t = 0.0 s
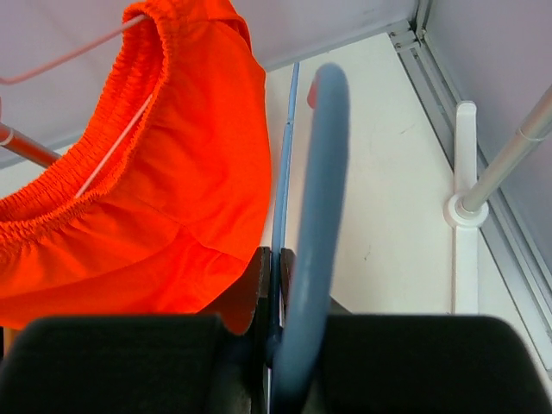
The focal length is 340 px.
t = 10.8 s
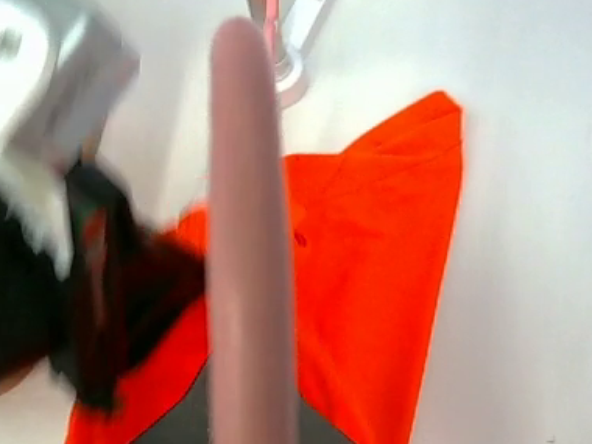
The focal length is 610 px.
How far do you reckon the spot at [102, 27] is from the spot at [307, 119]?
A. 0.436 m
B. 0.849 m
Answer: A.
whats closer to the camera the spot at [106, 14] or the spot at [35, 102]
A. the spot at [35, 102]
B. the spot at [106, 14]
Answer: A.
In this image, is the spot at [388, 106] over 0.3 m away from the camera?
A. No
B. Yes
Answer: B.
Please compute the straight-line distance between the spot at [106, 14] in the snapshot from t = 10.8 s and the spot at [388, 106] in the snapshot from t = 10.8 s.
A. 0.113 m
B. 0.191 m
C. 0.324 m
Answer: C.
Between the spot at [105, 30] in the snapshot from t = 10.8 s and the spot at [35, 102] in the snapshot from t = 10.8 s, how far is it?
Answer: 0.028 m
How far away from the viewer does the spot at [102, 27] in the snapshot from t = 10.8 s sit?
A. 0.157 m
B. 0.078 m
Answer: A.
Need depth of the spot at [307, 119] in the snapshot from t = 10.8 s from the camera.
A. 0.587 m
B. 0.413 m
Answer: A.
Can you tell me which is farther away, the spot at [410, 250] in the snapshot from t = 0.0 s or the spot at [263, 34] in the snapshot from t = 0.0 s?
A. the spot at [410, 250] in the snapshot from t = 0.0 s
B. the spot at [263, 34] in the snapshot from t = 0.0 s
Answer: B.
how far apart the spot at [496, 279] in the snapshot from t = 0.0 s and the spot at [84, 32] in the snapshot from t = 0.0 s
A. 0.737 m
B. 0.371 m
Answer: A.
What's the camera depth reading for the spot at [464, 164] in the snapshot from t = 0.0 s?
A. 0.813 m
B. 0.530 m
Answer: B.
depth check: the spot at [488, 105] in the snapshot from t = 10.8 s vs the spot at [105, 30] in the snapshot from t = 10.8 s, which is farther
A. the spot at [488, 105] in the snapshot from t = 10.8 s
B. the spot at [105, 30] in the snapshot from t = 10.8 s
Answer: A.
